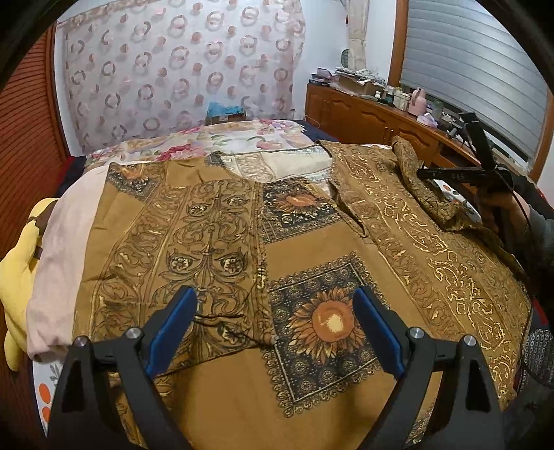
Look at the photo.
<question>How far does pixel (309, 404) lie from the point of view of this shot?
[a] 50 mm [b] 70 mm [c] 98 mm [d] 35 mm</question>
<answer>[c]</answer>
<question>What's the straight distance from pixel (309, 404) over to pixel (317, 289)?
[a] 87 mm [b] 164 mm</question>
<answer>[a]</answer>
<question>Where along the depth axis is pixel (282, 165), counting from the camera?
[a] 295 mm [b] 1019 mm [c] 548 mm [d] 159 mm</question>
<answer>[a]</answer>
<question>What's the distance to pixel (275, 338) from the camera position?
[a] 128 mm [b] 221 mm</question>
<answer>[a]</answer>
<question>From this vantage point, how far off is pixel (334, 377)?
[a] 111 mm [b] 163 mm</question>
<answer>[a]</answer>
